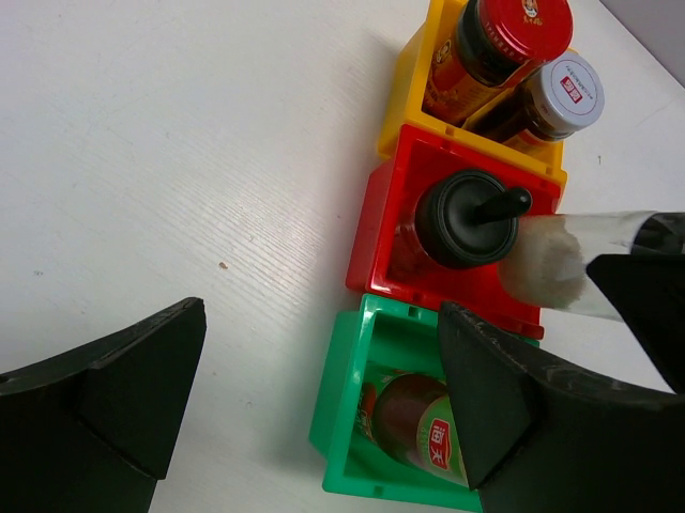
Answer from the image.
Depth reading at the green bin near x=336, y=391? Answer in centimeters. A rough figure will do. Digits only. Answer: 28
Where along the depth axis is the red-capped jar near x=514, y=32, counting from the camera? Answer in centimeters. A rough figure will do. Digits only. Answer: 25
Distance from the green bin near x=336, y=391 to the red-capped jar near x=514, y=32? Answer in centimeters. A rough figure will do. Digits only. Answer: 25
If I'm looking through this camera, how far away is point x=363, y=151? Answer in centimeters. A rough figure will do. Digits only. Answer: 36
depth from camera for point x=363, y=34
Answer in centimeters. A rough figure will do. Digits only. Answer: 37
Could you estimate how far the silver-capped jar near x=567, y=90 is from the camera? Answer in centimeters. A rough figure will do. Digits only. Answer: 31
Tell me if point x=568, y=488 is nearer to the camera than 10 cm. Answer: yes
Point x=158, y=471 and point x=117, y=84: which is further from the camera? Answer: point x=117, y=84
